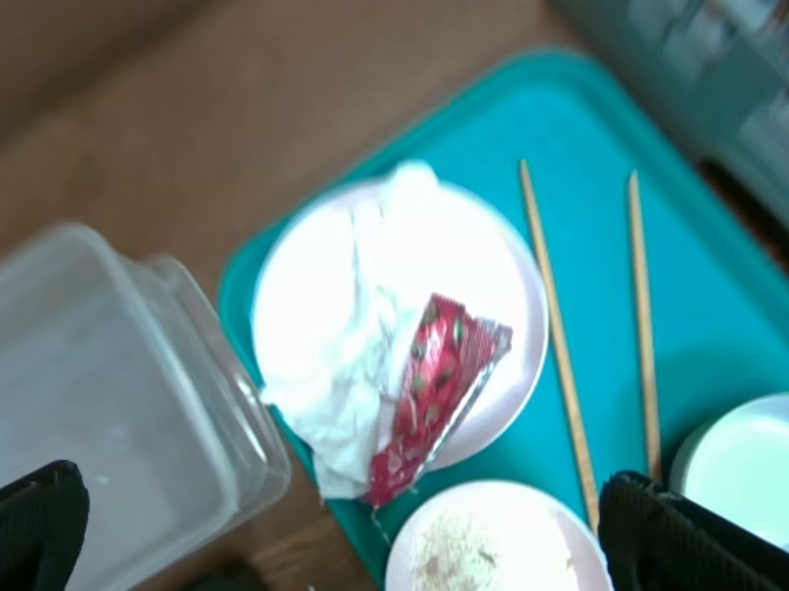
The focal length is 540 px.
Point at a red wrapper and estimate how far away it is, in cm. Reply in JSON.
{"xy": [460, 346], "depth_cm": 33.4}
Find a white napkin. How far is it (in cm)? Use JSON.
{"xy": [338, 404], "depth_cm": 34.4}
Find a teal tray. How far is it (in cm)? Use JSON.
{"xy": [748, 346], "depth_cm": 32.7}
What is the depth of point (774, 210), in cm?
30.7
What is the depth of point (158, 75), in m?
0.42
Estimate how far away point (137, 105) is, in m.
0.42
